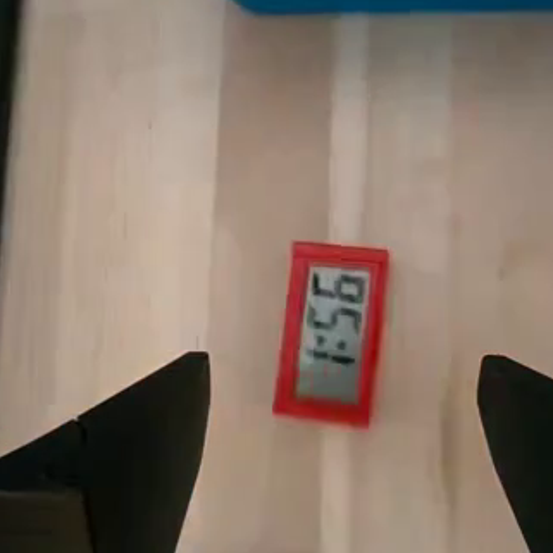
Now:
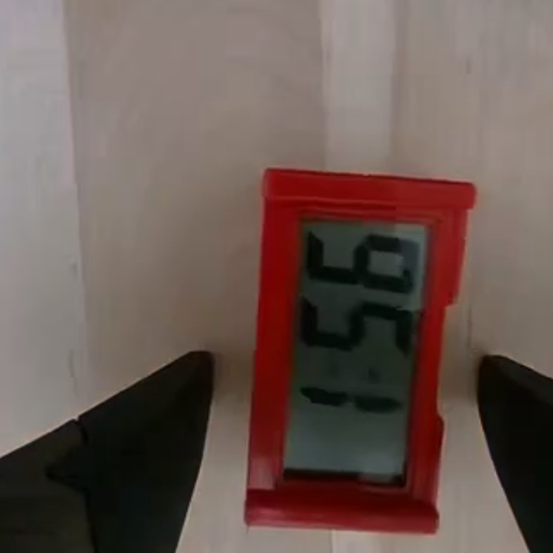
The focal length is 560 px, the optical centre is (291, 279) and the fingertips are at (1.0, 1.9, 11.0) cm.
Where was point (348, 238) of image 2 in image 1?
[332, 275]
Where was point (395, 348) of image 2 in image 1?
[352, 331]
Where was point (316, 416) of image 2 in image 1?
[311, 363]
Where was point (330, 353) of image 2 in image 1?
[320, 332]
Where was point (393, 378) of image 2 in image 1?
[351, 346]
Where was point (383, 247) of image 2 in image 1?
[348, 280]
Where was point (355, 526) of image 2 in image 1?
[329, 421]
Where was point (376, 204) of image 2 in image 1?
[344, 259]
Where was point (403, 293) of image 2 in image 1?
[358, 303]
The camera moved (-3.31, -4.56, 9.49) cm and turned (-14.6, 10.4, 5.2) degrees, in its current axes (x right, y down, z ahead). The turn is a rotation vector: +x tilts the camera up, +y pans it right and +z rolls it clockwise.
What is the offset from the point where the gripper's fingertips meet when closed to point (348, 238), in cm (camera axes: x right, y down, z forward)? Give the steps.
Match in image 1: (332, 275)
Lens distortion: small
Without the rotation = (332, 275) rotated by (14.6, -10.4, -5.2) degrees = (222, 129)
Parallax in x = 222 - 348 = -126 px
Pixels from centre = 222 - 291 = -69 px
Depth = (focal length * move right - pixels from centre * move ahead) / parallax = (560 * (-3.31) - (-69) * 9.49) / (-126) = (-1853.6 - (-654.81)) / (-126) = -1198.79 / (-126) = 9.5 cm
Right of the camera = (x - centre x) * depth / focal length = (348 - 291) * 9.5 / 560 = 1.0 cm
Down from the camera = (y - centre y) * depth / focal length = (238 - 279) * 9.5 / 560 = -0.7 cm
From the fingertips = (right, down, depth) - fingertips = (1.0, -0.7, 9.5) - (1.0, 1.9, 11.0) = (0.0, -2.6, -1.5) cm
Would closing now pinch that exact spot? no
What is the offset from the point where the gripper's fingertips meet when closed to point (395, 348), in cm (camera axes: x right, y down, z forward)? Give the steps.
Match in image 1: (352, 331)
Lens distortion: small
Without the rotation = (352, 331) rotated by (14.6, -10.4, -5.2) degrees = (248, 186)
Parallax in y = 186 - 348 = -162 px
Pixels from centre = 186 - 279 = -93 px
Depth = (focal length * move down - pixels from centre * move ahead) / parallax = (560 * (-4.56) - (-93) * 9.49) / (-162) = (-2553.6 - (-882.57)) / (-162) = -1671.03 / (-162) = 10.3 cm
Right of the camera = (x - centre x) * depth / focal length = (395 - 291) * 10.3 / 560 = 1.9 cm
Down from the camera = (y - centre y) * depth / focal length = (348 - 279) * 10.3 / 560 = 1.3 cm
From the fingertips = (right, down, depth) - fingertips = (1.9, 1.3, 10.3) - (1.0, 1.9, 11.0) = (0.9, -0.6, -0.7) cm
Would closing now pinch that exact spot? yes
